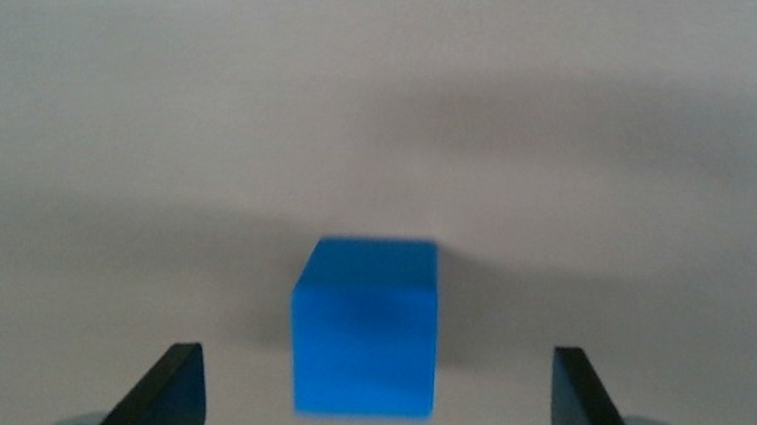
How much reach is still needed along the approach axis to get level with the blue block at (366, 326), in millimeters? Answer in JSON. -> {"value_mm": 42}
